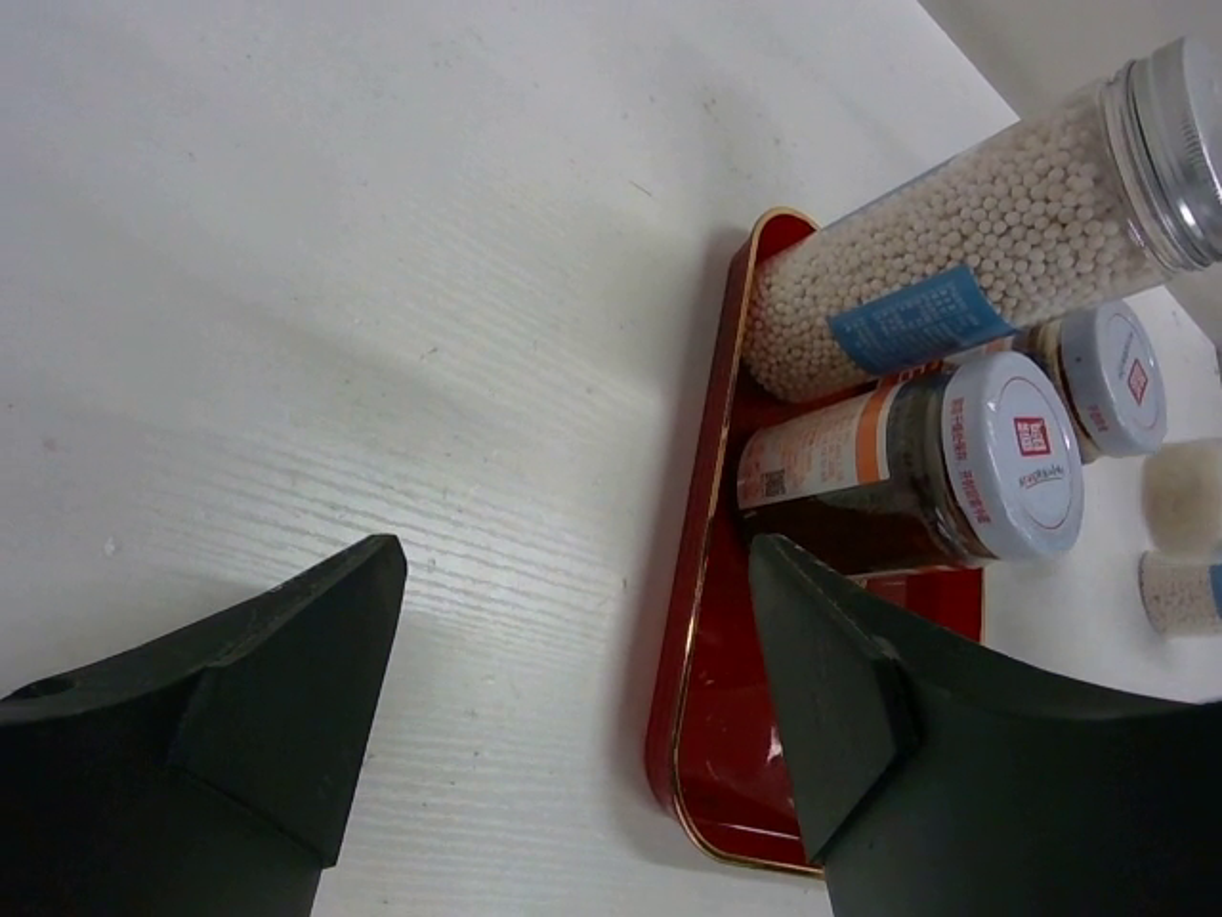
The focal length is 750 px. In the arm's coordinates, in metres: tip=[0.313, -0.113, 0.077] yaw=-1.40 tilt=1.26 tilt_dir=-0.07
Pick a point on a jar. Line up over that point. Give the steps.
Jar: at (1083, 205)
Going straight down, the gripper lands at: (430, 589)
Error right in the picture ≈ 0.115 m
Error up in the picture ≈ 0.094 m
Picture right, in the arm's axes = (cos(yaw), sin(yaw)) = (cos(-1.40), sin(-1.40)) = (0.170, -0.985)
Picture up, in the arm's axes = (-sin(yaw), cos(yaw)) = (0.985, 0.170)
Move = error right * picture right + error up * picture up = 0.115 * (0.170, -0.985) + 0.094 * (0.985, 0.170) = (0.112, -0.097) m
Target = tip + move = (0.313, -0.113) + (0.112, -0.097) = (0.425, -0.210) m
Distance to move = sqrt(0.112^2 + (-0.097)^2) = 0.148 m
Lined up before the move (within 0.02 m)? 0.148 >= 0.02, so no
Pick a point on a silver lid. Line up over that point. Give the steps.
Silver lid: at (1177, 81)
Going straight down, the gripper lands at: (430, 589)
Error right in the picture ≈ 0.112 m
Error up in the picture ≈ 0.113 m
Picture right, in the arm's axes = (cos(yaw), sin(yaw)) = (cos(-1.40), sin(-1.40)) = (0.170, -0.985)
Picture up, in the arm's axes = (-sin(yaw), cos(yaw)) = (0.985, 0.170)
Move = error right * picture right + error up * picture up = 0.112 * (0.170, -0.985) + 0.113 * (0.985, 0.170) = (0.130, -0.091) m
Target = tip + move = (0.313, -0.113) + (0.130, -0.091) = (0.443, -0.204) m
Distance to move = sqrt(0.130^2 + (-0.091)^2) = 0.159 m
Lined up before the move (within 0.02 m)? 0.159 >= 0.02, so no
